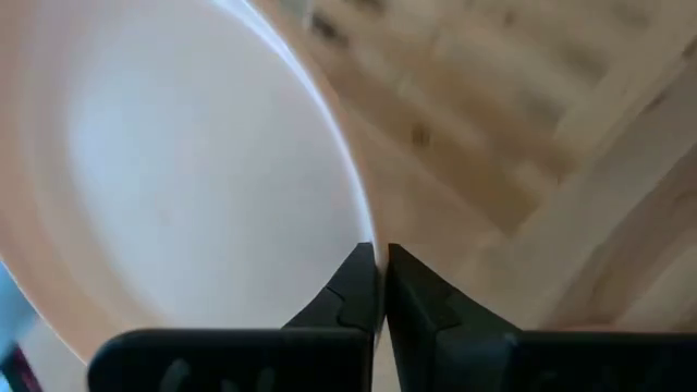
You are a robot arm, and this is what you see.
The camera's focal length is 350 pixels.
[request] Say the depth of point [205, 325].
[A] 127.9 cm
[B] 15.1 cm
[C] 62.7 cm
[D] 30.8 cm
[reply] [B] 15.1 cm
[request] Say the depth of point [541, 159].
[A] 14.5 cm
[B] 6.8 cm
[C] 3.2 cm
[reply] [A] 14.5 cm
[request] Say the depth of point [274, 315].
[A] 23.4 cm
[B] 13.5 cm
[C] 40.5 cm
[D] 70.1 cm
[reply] [B] 13.5 cm
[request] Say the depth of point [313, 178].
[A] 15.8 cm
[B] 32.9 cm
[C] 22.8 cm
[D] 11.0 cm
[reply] [D] 11.0 cm
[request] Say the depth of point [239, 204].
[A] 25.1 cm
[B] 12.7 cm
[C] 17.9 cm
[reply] [B] 12.7 cm
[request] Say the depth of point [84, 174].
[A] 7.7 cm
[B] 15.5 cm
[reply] [B] 15.5 cm
